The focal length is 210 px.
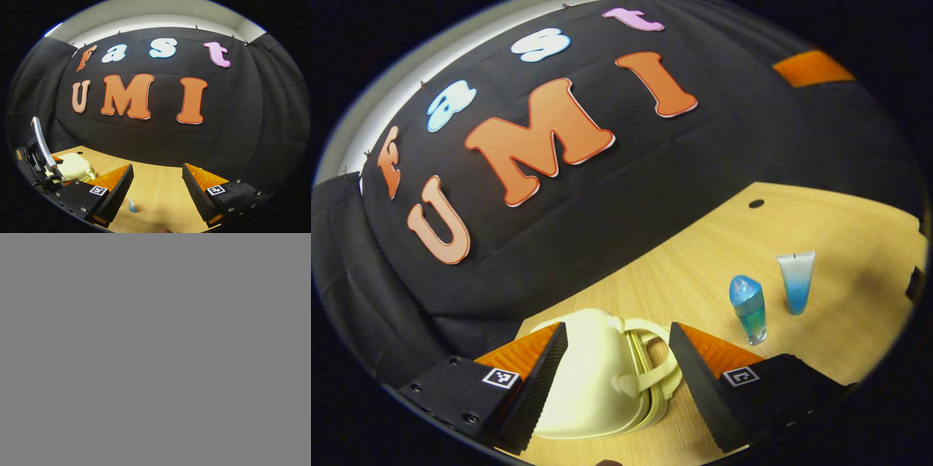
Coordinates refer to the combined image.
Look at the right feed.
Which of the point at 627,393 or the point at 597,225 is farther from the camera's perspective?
the point at 597,225

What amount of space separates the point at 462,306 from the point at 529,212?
58.7 centimetres

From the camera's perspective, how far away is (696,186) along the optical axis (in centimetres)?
60.5

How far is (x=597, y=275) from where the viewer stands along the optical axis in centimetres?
67.5

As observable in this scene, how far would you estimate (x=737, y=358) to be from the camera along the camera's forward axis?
0.076m

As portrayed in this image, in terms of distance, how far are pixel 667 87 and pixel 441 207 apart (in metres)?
0.840

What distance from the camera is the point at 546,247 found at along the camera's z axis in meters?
0.605

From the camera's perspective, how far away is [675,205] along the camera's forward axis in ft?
2.067

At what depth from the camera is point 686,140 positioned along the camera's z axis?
545 mm

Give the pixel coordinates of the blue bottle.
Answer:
[749,309]

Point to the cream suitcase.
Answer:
(591, 382)

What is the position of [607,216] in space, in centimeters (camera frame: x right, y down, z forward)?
(-4.1, -5.7, 60.5)

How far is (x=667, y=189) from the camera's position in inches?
23.69

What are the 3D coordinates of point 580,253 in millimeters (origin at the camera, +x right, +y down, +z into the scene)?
(-128, 70, 632)

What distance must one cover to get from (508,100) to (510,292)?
2.383 ft

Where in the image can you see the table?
(824, 220)

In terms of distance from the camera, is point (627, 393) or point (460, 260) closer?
point (627, 393)

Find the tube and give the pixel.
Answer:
(797, 281)

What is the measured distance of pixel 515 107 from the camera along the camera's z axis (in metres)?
0.431

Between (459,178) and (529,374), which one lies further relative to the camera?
(459,178)

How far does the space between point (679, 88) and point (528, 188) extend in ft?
1.884
